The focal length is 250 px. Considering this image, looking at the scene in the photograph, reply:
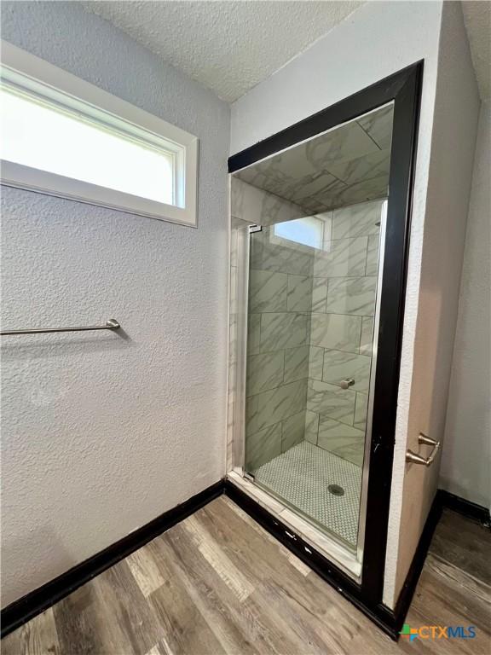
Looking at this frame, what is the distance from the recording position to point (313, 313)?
2131 millimetres

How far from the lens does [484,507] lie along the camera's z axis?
1504mm

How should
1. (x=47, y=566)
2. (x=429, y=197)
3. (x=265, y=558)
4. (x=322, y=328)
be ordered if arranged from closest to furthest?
(x=429, y=197) < (x=47, y=566) < (x=265, y=558) < (x=322, y=328)

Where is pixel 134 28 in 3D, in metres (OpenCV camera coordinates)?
(-0.45, -1.20, 1.02)

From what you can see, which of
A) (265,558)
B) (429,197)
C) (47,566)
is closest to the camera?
(429,197)

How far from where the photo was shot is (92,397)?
108 centimetres

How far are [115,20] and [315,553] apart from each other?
2406mm

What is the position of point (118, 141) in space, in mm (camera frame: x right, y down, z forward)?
(-578, -850, 1154)

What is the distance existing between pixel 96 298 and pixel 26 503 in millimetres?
823

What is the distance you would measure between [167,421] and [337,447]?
4.70ft

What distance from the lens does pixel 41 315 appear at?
3.10 ft

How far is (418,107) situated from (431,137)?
113 mm

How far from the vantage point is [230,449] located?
1661mm

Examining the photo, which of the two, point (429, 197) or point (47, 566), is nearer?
point (429, 197)

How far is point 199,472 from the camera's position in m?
1.51

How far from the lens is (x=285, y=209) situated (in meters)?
1.86

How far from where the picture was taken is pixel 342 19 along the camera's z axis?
3.18 feet

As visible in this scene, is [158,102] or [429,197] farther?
[158,102]

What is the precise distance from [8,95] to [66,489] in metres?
1.50

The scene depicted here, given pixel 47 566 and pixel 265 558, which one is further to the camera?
pixel 265 558

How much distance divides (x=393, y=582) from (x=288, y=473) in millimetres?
928

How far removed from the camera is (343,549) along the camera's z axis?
1.17m

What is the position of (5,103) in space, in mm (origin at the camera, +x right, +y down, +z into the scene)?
(-848, -791, 894)
